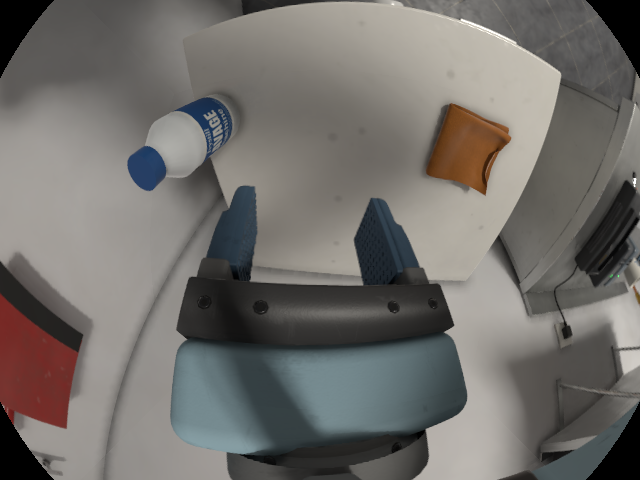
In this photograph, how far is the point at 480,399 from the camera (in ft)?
0.936

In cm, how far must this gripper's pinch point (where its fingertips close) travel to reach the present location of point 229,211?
5.2

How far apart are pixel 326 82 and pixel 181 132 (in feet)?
0.625

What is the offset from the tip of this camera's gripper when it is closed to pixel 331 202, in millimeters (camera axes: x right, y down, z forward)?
(26, -52, 251)

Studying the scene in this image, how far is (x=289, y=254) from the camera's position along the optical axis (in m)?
0.510

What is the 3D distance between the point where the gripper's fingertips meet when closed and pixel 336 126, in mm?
211

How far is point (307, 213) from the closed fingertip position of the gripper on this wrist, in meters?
0.281

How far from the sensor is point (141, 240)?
0.444 metres

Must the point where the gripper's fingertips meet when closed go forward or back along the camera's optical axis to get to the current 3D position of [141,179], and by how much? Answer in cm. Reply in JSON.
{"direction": "forward", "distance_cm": 3.9}

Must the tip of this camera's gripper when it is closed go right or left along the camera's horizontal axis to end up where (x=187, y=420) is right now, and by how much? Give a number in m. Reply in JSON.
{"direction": "left", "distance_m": 0.027}

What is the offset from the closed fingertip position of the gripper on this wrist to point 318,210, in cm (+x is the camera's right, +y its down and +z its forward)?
(0.3, -4.0, 26.9)

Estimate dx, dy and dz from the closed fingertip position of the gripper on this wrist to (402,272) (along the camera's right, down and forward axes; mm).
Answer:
(42, 29, -41)

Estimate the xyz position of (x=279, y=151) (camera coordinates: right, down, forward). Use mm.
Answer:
(-64, -141, 320)

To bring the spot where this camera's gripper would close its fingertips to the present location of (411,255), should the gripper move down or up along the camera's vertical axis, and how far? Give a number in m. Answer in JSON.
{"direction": "down", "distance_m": 0.022}

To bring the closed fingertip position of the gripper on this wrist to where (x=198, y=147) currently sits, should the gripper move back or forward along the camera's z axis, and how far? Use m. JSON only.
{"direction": "forward", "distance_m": 0.072}

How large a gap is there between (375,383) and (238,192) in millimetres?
102

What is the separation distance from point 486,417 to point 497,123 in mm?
566

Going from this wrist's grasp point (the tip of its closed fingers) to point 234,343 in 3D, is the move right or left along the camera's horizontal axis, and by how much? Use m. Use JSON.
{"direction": "left", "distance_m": 0.018}

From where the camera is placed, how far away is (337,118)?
27.0 centimetres

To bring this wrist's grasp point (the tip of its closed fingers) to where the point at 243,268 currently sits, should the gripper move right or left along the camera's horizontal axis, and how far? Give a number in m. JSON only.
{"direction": "left", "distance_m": 0.028}
